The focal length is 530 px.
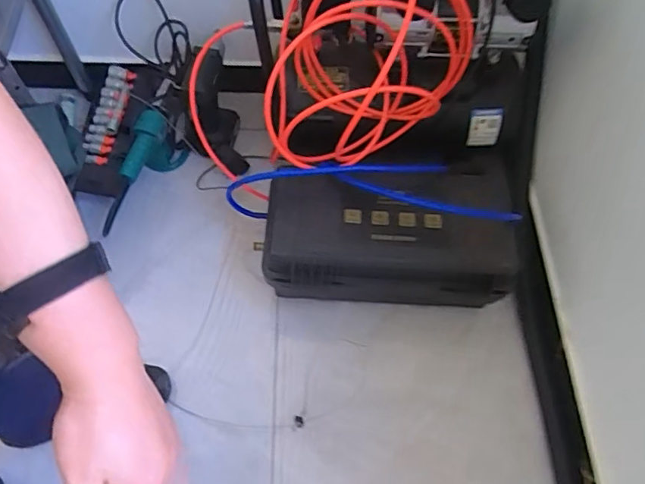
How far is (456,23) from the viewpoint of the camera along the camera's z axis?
0.815 m

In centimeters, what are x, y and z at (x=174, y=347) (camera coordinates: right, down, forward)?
(-25.2, 17.9, 91.2)

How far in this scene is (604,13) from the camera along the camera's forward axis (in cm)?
106.6

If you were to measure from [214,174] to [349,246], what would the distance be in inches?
14.72

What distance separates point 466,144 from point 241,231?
0.467 metres

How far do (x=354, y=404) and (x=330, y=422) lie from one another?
0.050 meters

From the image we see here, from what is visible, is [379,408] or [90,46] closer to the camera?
[379,408]

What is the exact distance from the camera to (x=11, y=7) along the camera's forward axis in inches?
37.56

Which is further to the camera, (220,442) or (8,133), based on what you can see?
(220,442)

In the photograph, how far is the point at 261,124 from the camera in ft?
3.787

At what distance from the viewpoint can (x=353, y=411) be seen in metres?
0.896

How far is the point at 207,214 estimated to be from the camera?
3.454 ft

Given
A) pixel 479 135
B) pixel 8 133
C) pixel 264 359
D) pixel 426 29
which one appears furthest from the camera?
pixel 479 135

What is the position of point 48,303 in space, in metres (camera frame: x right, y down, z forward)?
(-0.162, 0.036, 0.318)

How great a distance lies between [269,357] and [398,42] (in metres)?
0.540

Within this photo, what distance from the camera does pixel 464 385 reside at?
0.924m

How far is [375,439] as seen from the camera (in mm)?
876

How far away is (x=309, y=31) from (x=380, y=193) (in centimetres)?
26.3

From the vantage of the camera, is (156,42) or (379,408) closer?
(379,408)

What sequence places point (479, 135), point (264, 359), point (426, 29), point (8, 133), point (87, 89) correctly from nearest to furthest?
1. point (8, 133)
2. point (426, 29)
3. point (264, 359)
4. point (479, 135)
5. point (87, 89)

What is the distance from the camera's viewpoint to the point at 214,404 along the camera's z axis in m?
0.876

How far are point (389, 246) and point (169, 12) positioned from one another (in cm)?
61.2

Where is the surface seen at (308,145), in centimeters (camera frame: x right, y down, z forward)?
(-2.7, -18.2, 100.2)
